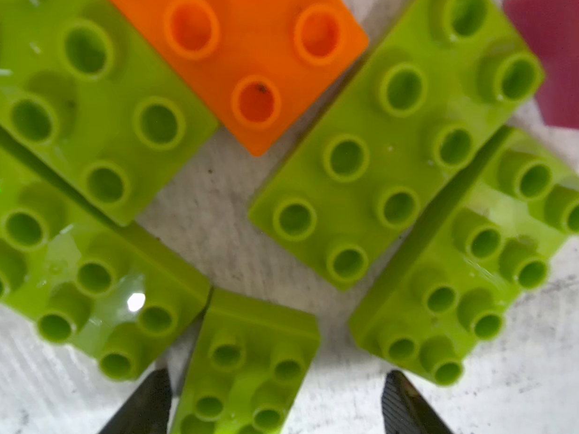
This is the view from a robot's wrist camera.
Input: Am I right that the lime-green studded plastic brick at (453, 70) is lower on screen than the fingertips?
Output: no
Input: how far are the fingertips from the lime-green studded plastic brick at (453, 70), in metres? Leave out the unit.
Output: 0.092
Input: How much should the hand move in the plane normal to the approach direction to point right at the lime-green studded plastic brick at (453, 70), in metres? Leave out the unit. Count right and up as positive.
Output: (0.037, 0.083)
